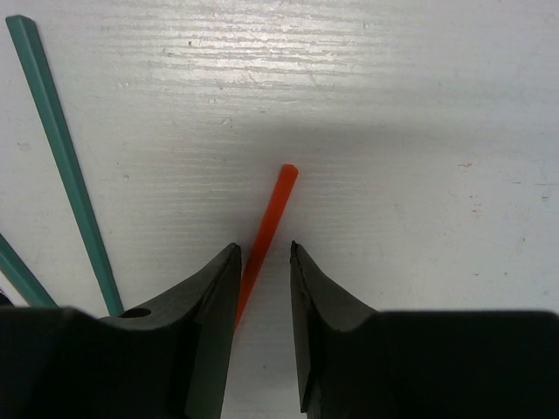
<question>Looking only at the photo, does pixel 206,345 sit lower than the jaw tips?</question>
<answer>yes</answer>
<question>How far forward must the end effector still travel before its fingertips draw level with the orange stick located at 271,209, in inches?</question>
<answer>0.5</answer>
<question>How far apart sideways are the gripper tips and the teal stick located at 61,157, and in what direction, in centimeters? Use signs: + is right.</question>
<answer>-8.2</answer>
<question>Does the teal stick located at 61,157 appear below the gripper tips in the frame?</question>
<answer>no</answer>
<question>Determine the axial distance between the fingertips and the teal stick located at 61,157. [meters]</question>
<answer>0.023</answer>
